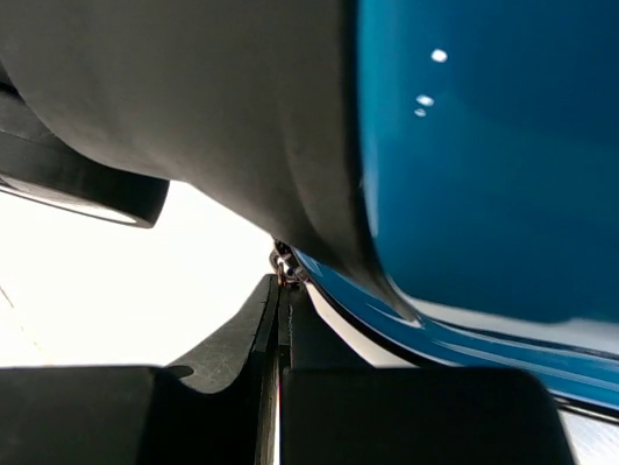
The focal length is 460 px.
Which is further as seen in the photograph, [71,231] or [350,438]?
[71,231]

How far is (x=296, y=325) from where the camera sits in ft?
0.32

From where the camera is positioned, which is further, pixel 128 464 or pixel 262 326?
pixel 262 326

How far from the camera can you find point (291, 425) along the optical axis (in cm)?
3.2

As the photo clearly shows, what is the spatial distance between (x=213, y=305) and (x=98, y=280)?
0.09 metres

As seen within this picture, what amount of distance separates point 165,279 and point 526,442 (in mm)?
273

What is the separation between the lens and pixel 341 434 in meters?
0.03

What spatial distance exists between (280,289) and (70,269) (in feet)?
0.80

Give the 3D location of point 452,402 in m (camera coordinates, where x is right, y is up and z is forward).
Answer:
(0.010, -0.012, 0.033)

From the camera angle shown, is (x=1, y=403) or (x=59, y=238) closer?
(x=1, y=403)

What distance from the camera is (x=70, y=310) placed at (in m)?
0.30

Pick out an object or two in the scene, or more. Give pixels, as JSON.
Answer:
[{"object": "shell", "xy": [507, 114]}]

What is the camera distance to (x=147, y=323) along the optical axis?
280mm

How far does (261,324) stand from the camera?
0.10 metres

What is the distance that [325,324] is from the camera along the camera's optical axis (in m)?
0.10

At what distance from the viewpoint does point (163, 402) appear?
0.04m

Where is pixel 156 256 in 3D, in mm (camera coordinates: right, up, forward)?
(-97, -15, 291)
